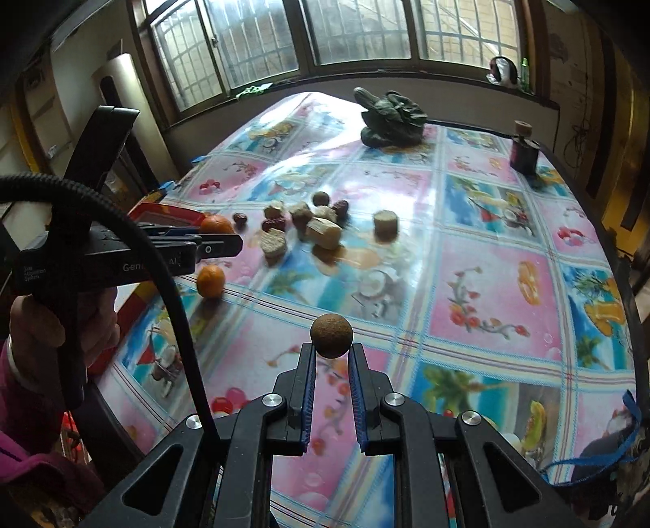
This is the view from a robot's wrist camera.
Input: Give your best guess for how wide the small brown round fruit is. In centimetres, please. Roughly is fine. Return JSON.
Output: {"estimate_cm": 2}
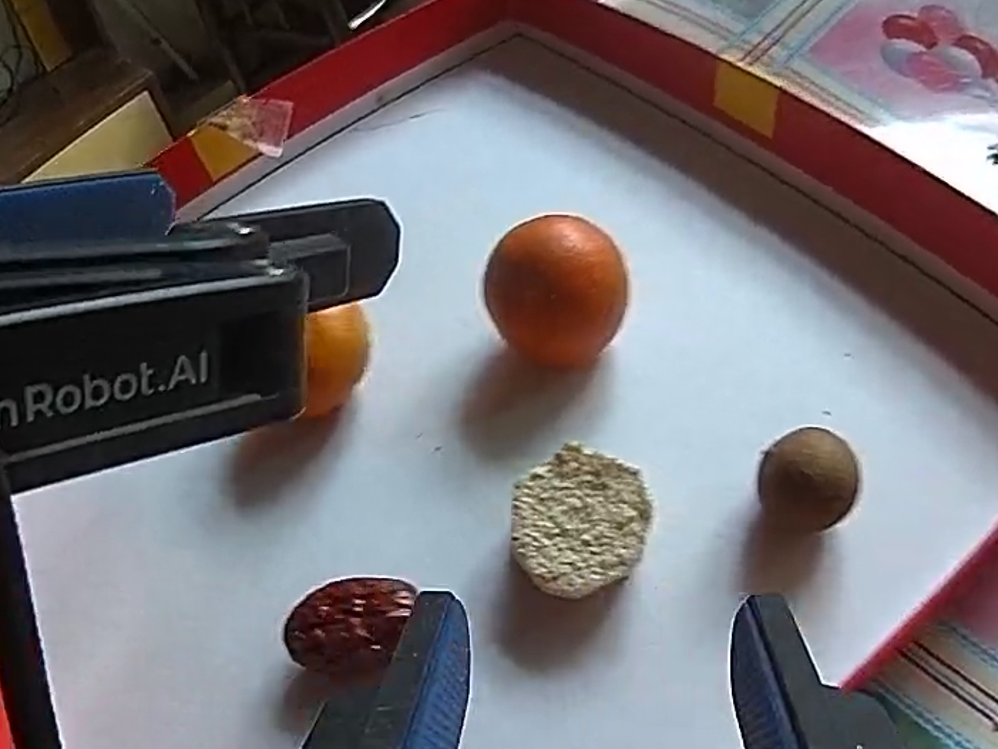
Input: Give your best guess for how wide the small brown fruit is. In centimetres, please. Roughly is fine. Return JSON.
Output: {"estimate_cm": 2}
